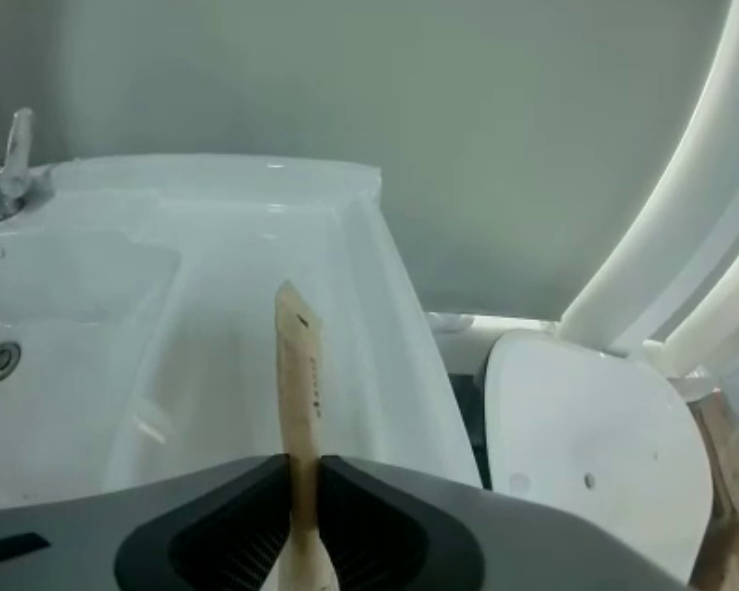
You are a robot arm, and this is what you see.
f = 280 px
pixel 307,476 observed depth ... 0.091 metres
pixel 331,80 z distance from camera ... 0.371 metres
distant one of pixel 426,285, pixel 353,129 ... pixel 426,285
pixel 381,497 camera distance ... 0.071 metres
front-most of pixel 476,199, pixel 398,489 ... pixel 398,489
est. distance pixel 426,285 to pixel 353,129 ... 0.401 metres
